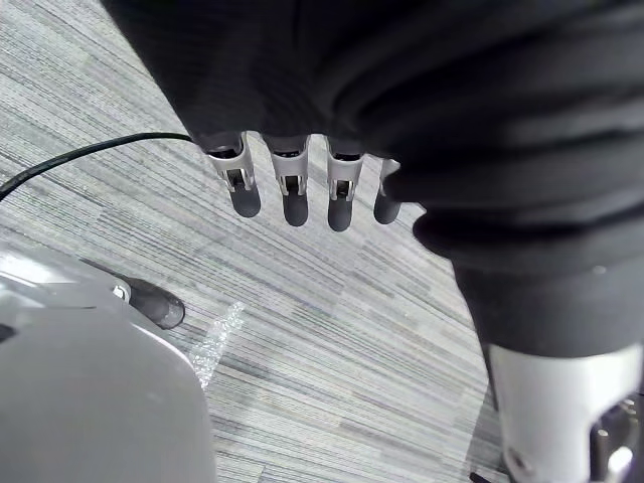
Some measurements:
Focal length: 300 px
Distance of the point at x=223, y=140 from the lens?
It's 11.6 cm away.
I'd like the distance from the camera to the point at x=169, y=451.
Its depth is about 16.5 cm.
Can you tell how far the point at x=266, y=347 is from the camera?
About 61.1 cm from the camera.
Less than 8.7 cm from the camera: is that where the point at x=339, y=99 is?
Yes
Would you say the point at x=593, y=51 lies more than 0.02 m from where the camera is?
Yes
